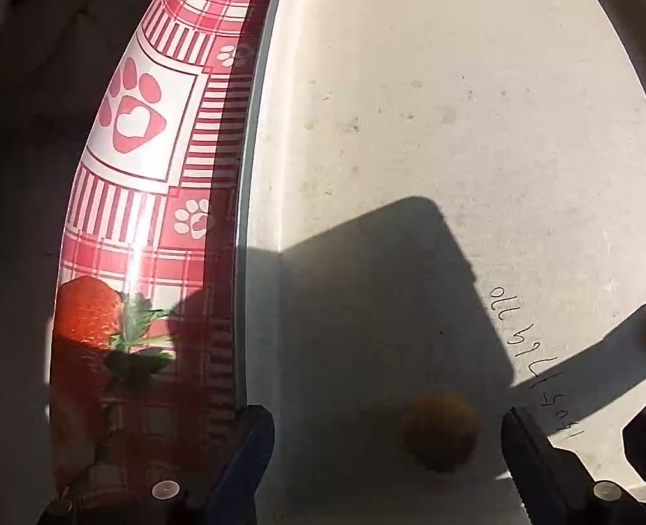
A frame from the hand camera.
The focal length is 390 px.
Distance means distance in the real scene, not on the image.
### Please give distance of point (498, 6) from point (399, 261).
0.152 m.

### what depth is point (519, 190) at
0.139 m.

### Which sits further from the lens, point (423, 43) or point (507, 430)?
Point (423, 43).

### What's the camera depth reading for point (399, 261)?
0.145 m.

